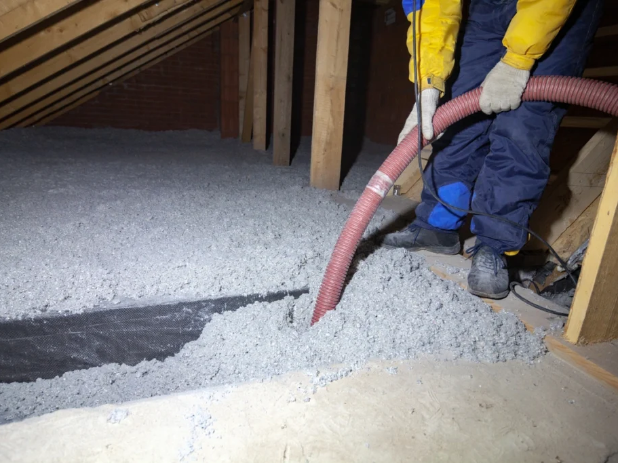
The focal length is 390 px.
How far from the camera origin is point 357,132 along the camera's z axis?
577cm

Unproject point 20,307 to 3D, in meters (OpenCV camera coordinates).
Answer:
(-0.80, 0.21, 1.09)

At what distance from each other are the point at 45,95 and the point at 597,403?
4.37m

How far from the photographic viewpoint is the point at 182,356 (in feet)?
3.39

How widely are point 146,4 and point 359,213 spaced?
95.9 inches

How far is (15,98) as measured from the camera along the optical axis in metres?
3.23

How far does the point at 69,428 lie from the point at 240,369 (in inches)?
13.8

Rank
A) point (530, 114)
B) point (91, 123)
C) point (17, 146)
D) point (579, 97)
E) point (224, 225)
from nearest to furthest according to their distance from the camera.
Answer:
1. point (579, 97)
2. point (530, 114)
3. point (224, 225)
4. point (17, 146)
5. point (91, 123)

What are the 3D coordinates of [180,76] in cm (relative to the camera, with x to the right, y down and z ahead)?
(-179, -216, 545)

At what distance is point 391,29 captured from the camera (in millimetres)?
5121

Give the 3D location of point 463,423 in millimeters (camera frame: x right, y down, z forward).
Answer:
(308, 382, 773)

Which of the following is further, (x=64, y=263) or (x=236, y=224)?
(x=236, y=224)

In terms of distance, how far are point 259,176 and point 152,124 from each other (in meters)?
3.52

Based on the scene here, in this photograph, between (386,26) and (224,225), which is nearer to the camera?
(224,225)

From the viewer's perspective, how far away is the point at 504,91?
3.48 ft

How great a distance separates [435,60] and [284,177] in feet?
5.34

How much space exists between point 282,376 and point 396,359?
28 cm

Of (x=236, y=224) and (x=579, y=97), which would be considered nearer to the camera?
(x=579, y=97)

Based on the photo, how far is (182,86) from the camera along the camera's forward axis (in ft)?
18.0

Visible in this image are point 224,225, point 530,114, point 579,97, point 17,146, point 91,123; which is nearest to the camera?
point 579,97

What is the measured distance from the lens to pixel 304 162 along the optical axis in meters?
3.51

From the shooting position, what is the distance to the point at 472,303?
1137 millimetres

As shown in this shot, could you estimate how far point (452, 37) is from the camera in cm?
119
